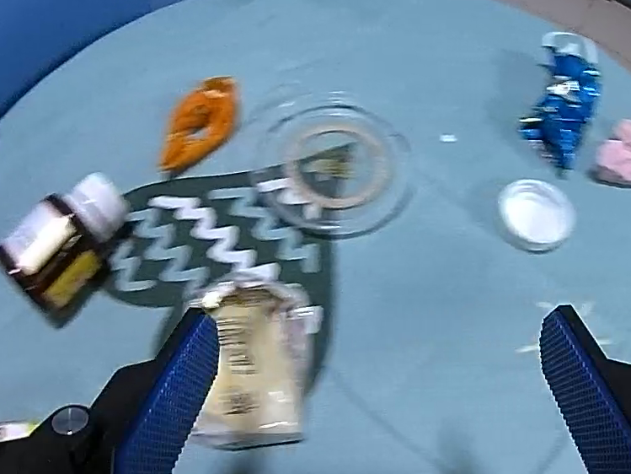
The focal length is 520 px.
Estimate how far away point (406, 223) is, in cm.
27.6
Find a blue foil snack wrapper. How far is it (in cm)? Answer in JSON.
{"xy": [566, 107], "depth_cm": 30.3}
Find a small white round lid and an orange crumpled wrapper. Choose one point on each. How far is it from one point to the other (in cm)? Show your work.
Small white round lid: pixel (537, 214), depth ≈ 27.7 cm
Orange crumpled wrapper: pixel (200, 124), depth ≈ 29.0 cm
Difference across the image ≈ 19.8 cm
Depth difference = 29.0 − 27.7 = 1.3 cm
Distance = √(difference across the image² + depth difference²) = √(19.8² + 1.3²) = 19.8 cm
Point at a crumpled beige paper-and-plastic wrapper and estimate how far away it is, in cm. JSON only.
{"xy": [259, 373], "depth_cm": 19.9}
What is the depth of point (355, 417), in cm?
21.9
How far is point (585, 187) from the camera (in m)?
0.30
